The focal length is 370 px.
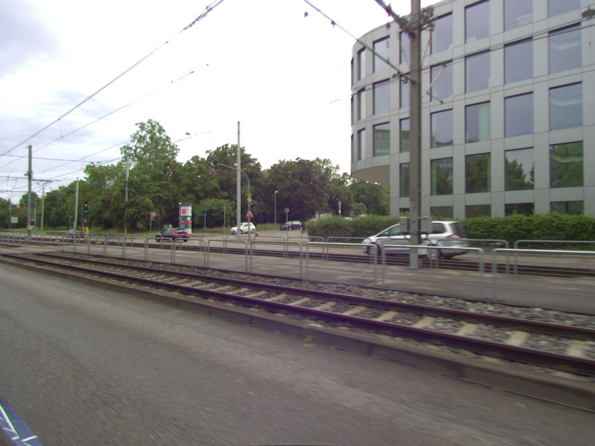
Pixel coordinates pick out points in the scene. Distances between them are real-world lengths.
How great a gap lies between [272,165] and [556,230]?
59.4m

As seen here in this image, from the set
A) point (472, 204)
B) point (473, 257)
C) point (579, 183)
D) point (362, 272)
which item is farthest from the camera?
point (472, 204)

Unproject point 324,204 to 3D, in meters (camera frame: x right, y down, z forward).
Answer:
(5.10, -3.42, 69.64)

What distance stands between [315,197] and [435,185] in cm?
4126

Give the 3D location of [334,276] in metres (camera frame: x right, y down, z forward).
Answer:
(0.91, 1.28, 9.10)

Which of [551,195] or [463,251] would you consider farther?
[551,195]

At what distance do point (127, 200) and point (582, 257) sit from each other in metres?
53.5

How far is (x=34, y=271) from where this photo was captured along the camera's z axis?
40.1ft

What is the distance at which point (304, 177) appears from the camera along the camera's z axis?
70273 millimetres

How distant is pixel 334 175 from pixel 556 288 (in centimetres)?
7134

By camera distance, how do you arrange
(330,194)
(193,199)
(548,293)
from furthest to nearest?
(330,194) → (193,199) → (548,293)

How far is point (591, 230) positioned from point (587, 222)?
1.26 ft

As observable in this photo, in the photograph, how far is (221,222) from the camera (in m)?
57.0

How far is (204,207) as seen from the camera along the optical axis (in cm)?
5475

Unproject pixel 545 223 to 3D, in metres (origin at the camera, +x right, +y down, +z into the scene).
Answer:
(11.90, 0.03, 17.95)

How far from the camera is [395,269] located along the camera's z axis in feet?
35.2

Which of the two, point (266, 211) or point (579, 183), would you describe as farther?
point (266, 211)

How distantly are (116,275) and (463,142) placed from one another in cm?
2443

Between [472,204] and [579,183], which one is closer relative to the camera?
[579,183]

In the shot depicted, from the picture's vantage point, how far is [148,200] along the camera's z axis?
52537 mm

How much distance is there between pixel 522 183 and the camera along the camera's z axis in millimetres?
24357

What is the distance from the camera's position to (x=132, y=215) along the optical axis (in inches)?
2147

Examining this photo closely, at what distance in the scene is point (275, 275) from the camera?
9.85 meters
